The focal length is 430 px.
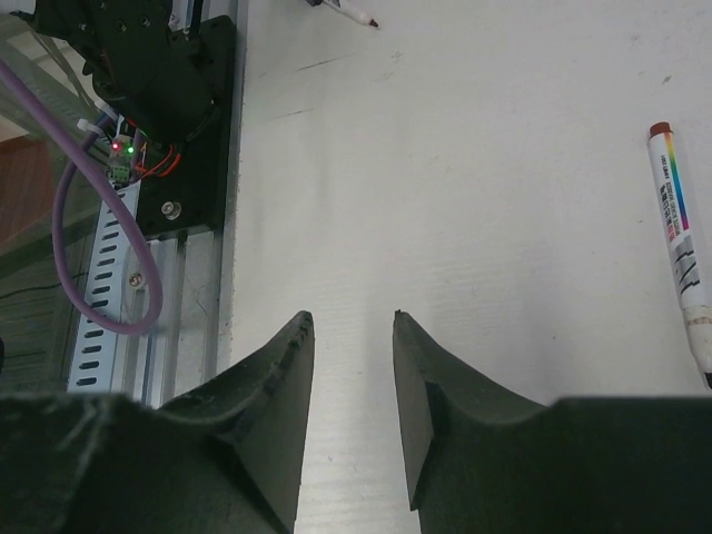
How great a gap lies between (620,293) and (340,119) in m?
0.203

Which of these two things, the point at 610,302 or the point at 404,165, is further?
the point at 404,165

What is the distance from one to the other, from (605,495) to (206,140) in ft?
1.102

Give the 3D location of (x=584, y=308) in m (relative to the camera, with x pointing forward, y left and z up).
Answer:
(0.215, -0.113, -0.019)

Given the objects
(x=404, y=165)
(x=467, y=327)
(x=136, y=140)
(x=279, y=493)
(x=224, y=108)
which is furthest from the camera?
(x=136, y=140)

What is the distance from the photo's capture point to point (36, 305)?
1490mm

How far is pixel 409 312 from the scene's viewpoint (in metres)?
0.241

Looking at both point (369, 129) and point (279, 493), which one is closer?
point (279, 493)

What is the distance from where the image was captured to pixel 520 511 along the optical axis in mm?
44

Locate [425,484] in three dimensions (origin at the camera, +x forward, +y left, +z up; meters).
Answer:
(0.080, -0.013, -0.040)

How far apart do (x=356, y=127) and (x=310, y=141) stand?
0.110 ft

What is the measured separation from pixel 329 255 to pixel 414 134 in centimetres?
9.6

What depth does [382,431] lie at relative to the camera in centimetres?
22.4

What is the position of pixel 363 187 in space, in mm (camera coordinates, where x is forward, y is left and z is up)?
(276, -4, 53)

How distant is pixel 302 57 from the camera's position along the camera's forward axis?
331mm

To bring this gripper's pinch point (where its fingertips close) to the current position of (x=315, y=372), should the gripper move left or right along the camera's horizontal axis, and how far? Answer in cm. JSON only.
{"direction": "left", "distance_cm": 2.3}

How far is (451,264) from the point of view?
243 mm

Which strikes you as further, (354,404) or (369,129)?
(369,129)

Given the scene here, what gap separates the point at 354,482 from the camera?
0.722ft

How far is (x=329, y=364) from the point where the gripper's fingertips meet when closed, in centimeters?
10.2

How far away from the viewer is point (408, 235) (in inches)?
10.09

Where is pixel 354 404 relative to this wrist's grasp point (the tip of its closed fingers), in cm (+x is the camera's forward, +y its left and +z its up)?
(8.4, 0.0, -5.5)

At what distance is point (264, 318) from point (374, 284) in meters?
0.072

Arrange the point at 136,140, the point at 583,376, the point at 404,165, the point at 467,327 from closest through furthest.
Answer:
1. the point at 583,376
2. the point at 467,327
3. the point at 404,165
4. the point at 136,140

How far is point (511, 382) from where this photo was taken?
8.42 inches

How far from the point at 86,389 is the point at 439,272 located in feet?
0.814

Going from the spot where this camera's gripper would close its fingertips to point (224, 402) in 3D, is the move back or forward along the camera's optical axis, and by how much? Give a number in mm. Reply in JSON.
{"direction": "back", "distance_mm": 77}
